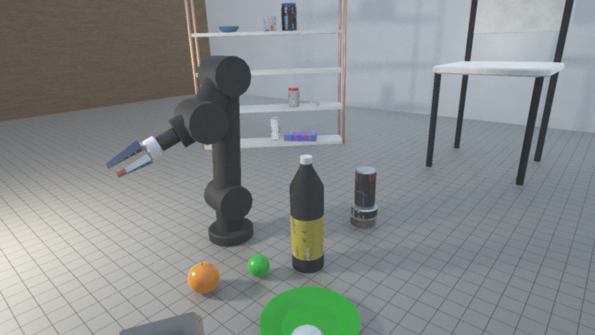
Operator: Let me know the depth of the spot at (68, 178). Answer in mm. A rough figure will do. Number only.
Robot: 1694
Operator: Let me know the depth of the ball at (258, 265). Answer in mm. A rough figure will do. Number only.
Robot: 917
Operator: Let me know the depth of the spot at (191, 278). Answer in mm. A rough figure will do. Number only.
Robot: 861
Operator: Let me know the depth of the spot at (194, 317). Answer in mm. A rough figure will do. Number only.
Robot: 800
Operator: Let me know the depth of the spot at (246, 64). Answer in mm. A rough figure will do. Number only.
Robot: 969
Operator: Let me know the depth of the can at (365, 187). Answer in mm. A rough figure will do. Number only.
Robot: 1124
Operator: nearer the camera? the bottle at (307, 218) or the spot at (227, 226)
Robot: bottle at (307, 218)
